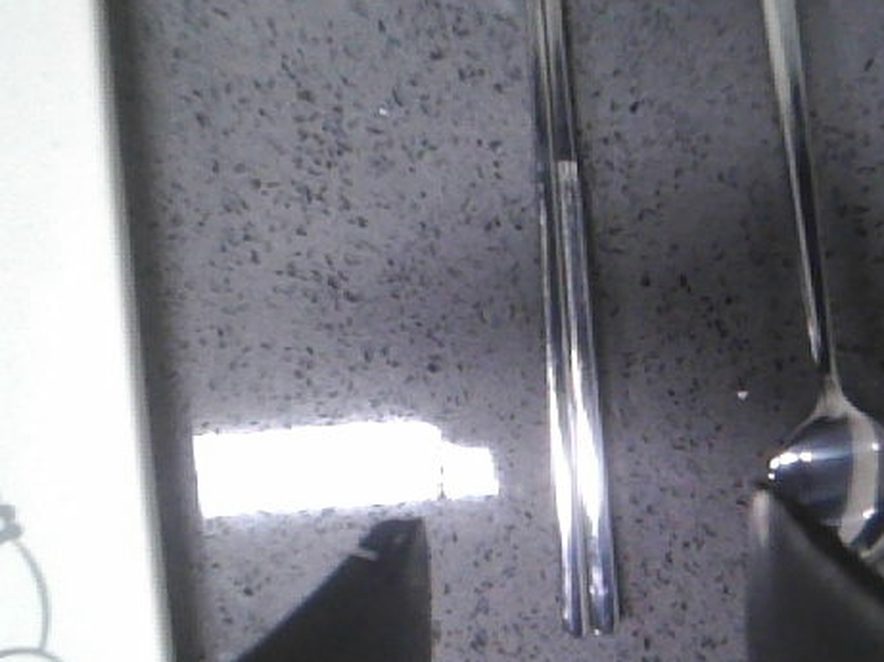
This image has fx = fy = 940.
What's the distance from my viewpoint to the shiny metal spoon @ column 840, row 463? No need to be exact.
Answer: 232mm.
Can you confirm the jaws are lined up with the shiny metal spoon @ column 840, row 463 to within 30mm? Reply YES or NO.
Answer: NO.
